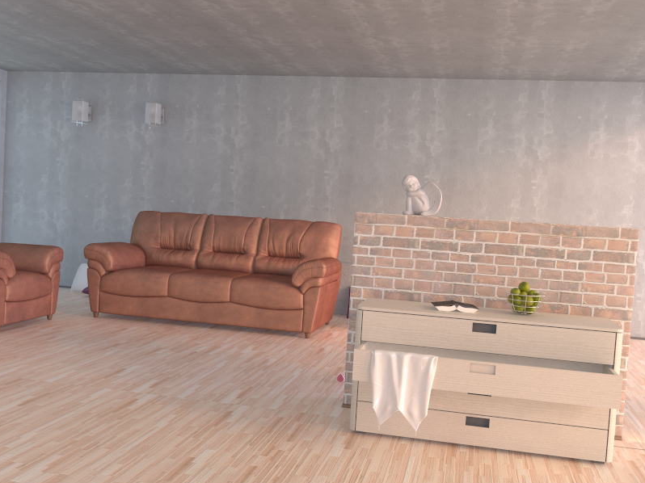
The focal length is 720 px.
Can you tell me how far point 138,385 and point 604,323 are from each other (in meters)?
2.49

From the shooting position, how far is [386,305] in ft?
11.4

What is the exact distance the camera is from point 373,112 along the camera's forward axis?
746 centimetres

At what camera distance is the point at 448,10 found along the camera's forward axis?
16.1ft

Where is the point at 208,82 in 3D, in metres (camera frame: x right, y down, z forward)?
(-1.25, -1.73, 7.82)

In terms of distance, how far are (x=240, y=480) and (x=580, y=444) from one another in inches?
60.3

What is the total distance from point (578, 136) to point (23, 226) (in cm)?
619

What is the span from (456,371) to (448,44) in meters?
3.56

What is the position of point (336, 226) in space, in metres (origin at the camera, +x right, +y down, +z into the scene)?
(0.13, -0.14, 6.66)

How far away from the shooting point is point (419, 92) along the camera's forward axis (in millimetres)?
7353

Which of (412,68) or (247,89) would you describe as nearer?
(412,68)

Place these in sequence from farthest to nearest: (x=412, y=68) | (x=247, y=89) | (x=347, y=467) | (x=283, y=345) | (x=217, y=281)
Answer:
(x=247, y=89)
(x=412, y=68)
(x=217, y=281)
(x=283, y=345)
(x=347, y=467)

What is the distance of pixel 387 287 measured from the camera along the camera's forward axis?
3.80 meters

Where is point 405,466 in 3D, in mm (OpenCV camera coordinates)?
(348, 945, 3006)

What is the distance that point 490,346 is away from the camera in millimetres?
3257

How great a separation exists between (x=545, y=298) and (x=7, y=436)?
261 cm

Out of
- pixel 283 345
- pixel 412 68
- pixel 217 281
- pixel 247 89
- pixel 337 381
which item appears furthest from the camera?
pixel 247 89

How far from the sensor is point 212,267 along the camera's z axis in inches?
261

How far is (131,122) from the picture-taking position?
26.3 feet

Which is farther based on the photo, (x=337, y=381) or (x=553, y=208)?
(x=553, y=208)

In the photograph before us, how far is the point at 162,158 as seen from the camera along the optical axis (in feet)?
26.1

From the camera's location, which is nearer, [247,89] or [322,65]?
[322,65]

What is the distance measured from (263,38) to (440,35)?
4.83 ft
